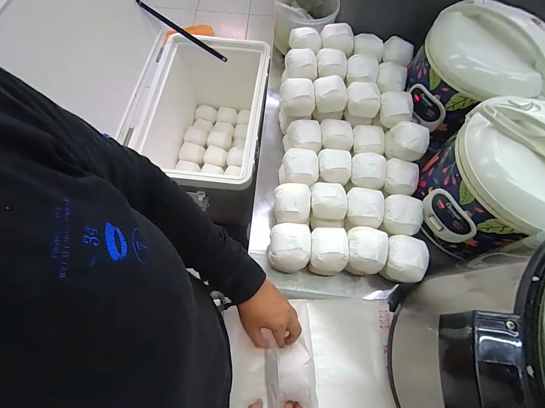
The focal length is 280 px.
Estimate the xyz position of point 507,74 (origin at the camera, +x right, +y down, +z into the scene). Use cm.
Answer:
(43.9, -24.3, 53.1)

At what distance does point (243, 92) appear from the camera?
3.423ft

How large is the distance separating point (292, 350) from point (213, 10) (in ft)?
8.626

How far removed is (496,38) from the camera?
0.539 metres

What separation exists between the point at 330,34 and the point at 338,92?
7.03 inches

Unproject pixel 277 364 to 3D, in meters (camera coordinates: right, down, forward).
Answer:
(0.008, 0.259, 0.457)

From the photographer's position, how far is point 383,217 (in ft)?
1.826

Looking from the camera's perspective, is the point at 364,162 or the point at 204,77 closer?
the point at 364,162

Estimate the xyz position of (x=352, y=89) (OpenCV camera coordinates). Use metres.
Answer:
(0.174, -0.249, 0.615)

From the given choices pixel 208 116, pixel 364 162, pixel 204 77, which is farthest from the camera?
pixel 208 116

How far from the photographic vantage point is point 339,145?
61.7 centimetres

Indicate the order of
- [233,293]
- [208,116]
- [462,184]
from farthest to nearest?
[208,116], [462,184], [233,293]

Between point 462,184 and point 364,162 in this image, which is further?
point 364,162

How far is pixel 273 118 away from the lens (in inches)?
28.82

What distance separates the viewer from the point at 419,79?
594 millimetres

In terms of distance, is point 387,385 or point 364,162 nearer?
point 387,385

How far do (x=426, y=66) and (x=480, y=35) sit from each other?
0.105 meters

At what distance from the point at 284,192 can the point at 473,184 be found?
31.1 cm

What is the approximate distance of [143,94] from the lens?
0.814 metres

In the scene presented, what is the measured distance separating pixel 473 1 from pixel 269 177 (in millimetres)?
529

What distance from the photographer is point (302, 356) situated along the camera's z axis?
1.508 feet

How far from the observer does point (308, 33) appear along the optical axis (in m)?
0.666

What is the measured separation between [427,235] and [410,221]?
0.083 m
